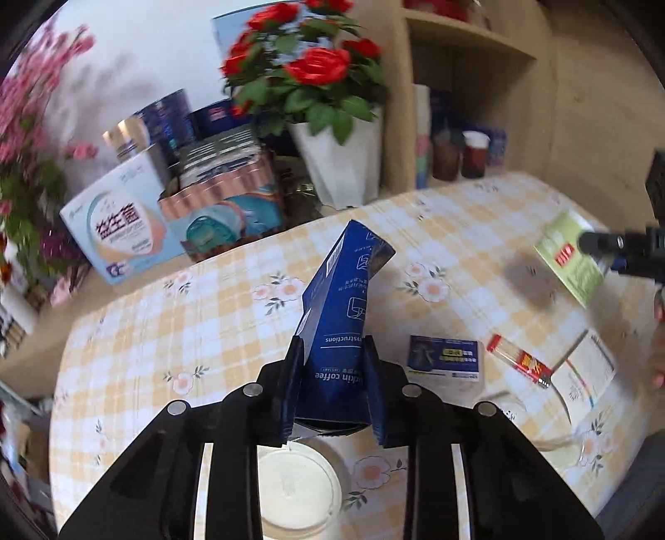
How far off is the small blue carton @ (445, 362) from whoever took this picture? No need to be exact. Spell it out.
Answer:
Eight inches
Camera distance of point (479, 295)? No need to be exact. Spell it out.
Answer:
Ten inches
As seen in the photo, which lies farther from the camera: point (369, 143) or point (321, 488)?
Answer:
Point (369, 143)
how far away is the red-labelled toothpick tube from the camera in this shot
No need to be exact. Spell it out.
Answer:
Seven inches
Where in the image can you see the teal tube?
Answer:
Not in the image
